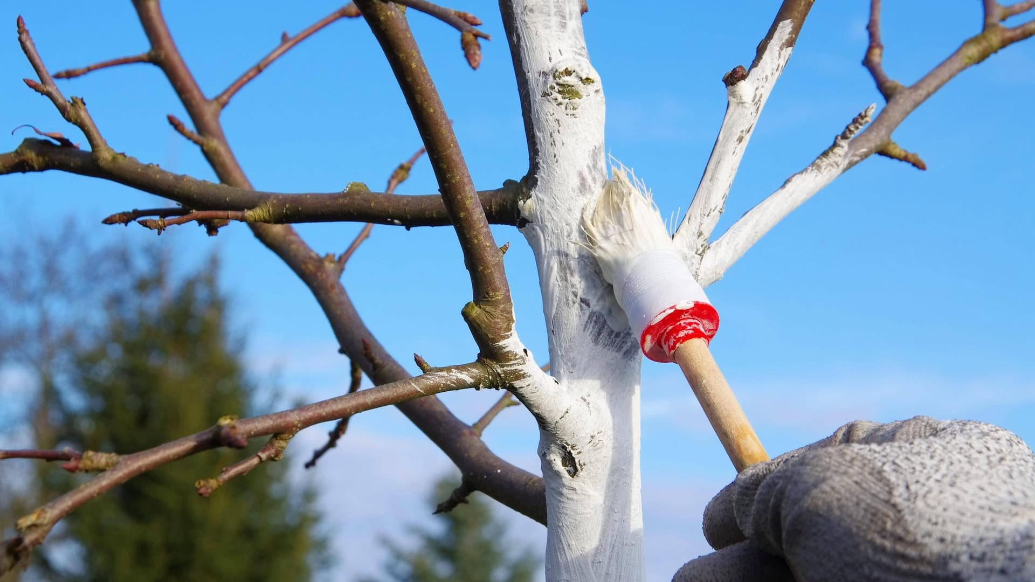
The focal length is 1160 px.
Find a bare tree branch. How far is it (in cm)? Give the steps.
Pixel: (56, 96)
Edges: (18, 16), (103, 154)
Span in pixels = sqrt((103 - 18)^2 + (154 - 16)^2) = 162 px
Actual span ≈ 7.4 cm
Distance = focal length * actual span / span in pixels = 1160 * 7.4 / 162 = 53.0 cm
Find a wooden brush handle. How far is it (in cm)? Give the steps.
Pixel: (719, 404)
Edges: (684, 342), (752, 464)
Span in pixels = sqrt((752 - 684)^2 + (464 - 342)^2) = 140 px
Actual span ≈ 5.5 cm
Distance = focal length * actual span / span in pixels = 1160 * 5.5 / 140 = 45.6 cm
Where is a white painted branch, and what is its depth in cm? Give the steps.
Pixel: (732, 146)
Edges: (684, 256), (786, 20)
Span in pixels = sqrt((786 - 684)^2 + (256 - 20)^2) = 257 px
Actual span ≈ 11.8 cm
Distance = focal length * actual span / span in pixels = 1160 * 11.8 / 257 = 53.3 cm
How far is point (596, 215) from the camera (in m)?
0.49
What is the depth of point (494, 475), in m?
0.59
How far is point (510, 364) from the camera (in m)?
0.44
